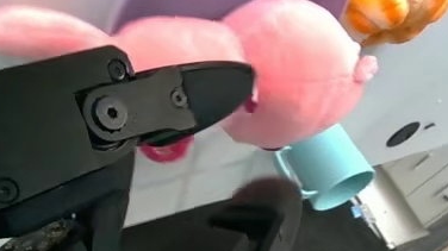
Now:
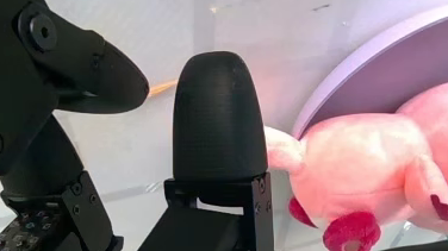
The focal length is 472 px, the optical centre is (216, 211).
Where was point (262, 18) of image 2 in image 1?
out of view
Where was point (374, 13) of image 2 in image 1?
out of view
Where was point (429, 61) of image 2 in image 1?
out of view
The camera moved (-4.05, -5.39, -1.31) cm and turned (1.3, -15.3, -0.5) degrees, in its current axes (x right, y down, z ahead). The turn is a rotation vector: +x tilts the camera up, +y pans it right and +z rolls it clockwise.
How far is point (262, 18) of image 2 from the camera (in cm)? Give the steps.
Same point in image 1: out of view, so can't triangulate
Estimated depth ≈ 26.3 cm
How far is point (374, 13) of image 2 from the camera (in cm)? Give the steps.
Same point in image 1: out of view, so can't triangulate
Estimated depth ≈ 28.6 cm
